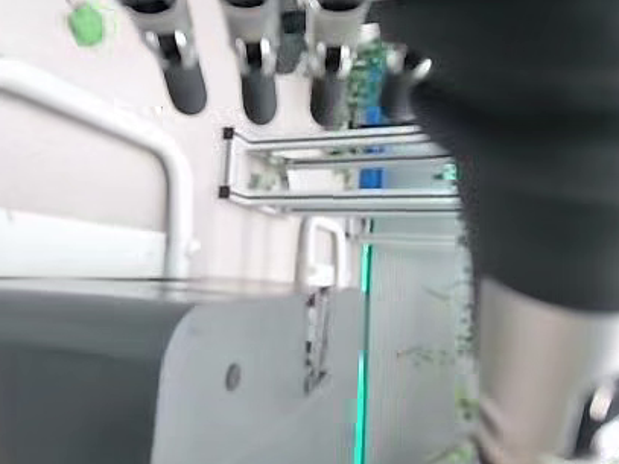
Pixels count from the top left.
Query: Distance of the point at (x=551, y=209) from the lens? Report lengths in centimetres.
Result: 6.5 cm
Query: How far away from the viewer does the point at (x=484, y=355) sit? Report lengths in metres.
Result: 0.088 m
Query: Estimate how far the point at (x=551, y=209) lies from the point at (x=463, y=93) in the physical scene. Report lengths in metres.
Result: 0.020 m
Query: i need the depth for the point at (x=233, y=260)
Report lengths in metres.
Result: 1.134 m
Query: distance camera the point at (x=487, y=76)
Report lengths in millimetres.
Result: 63 mm
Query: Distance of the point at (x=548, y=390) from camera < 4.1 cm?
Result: no
